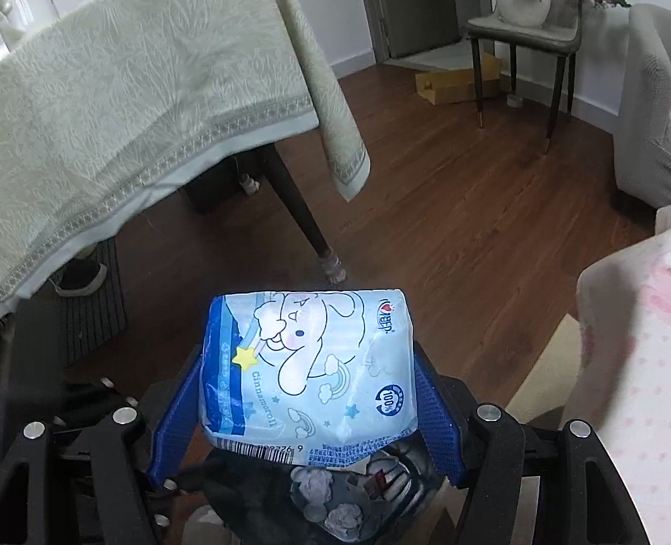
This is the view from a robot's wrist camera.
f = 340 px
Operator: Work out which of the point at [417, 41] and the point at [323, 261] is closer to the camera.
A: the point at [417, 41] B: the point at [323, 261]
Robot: B
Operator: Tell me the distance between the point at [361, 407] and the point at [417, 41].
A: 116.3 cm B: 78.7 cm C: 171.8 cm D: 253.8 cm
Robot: D
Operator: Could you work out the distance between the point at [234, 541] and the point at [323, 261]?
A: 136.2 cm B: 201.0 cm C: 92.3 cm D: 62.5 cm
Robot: D
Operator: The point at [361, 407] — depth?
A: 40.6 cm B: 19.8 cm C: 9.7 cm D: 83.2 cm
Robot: C
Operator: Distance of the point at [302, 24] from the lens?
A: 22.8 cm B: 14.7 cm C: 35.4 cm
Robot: C
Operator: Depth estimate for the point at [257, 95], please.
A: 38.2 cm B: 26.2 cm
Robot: A
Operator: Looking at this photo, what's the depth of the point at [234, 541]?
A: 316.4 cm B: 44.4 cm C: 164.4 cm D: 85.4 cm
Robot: B
